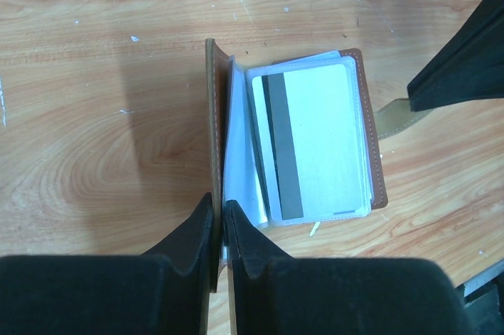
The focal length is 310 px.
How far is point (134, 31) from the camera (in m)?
0.165
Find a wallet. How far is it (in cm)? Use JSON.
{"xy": [296, 160], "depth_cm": 17.9}
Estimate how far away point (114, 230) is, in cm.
16.1
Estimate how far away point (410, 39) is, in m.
0.253
